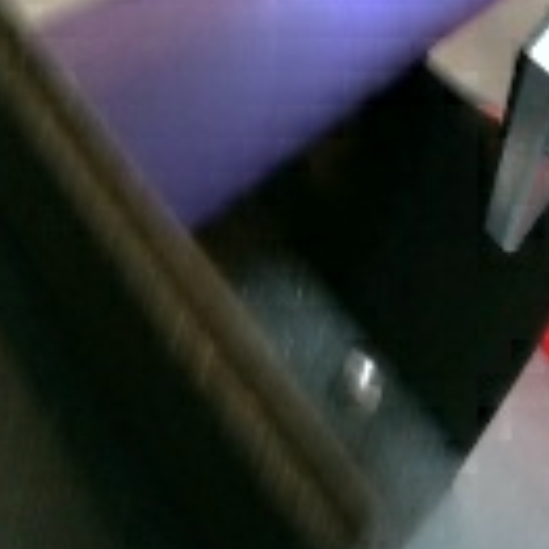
**Guess how far pixel (429, 429) is from the lens. [millimetres] Roughly is fine.**
Approximately 152 millimetres.

**Kindly provide the distance between pixel (85, 387) and pixel (106, 442). [millimetres] Roughly is fine.**
I get 8 millimetres.

**Which one's nearer, pixel (102, 27) or pixel (446, 513)?**
Pixel (102, 27), I think.

**30 millimetres: is pixel (123, 169) farther than that from the camera? (Y/N)**
Y

